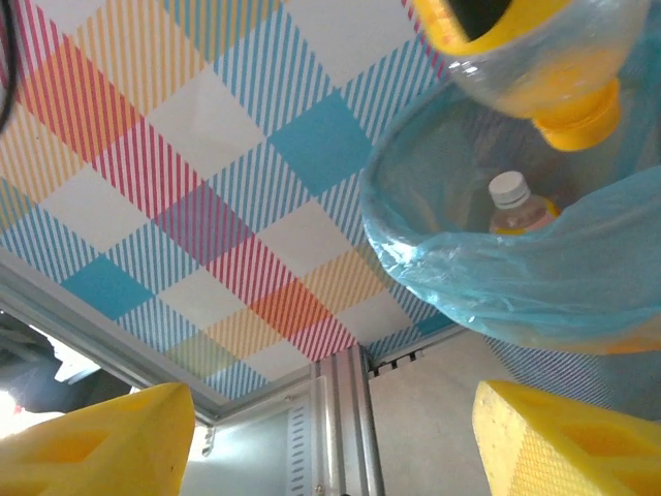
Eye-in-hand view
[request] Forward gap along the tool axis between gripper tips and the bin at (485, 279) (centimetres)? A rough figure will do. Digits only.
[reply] 13
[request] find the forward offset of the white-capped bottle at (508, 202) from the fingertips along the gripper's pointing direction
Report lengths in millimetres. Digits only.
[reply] 278
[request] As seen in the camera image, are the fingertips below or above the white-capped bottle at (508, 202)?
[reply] below
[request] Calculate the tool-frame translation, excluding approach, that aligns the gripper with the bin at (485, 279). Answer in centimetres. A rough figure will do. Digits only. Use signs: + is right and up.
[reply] +9, -5
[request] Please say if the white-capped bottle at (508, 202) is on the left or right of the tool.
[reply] right
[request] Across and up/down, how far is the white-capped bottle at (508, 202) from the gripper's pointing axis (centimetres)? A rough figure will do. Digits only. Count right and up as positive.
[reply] +16, -5
